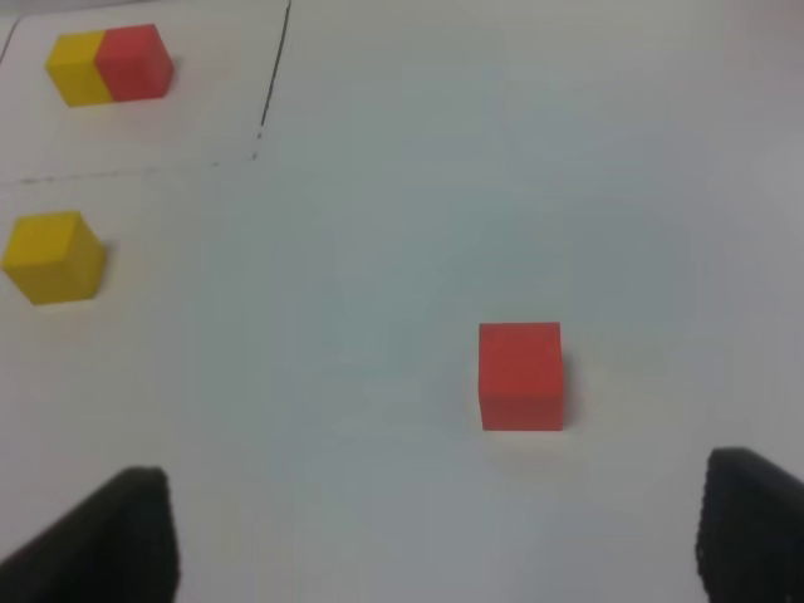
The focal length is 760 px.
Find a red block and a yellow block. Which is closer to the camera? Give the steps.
Red block: at (520, 383), depth ≈ 36.5 cm
Yellow block: at (54, 258), depth ≈ 45.2 cm
Depths: 36.5 < 45.2
Closer: red block
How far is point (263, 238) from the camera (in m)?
0.494
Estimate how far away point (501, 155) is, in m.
0.517
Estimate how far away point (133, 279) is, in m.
0.484
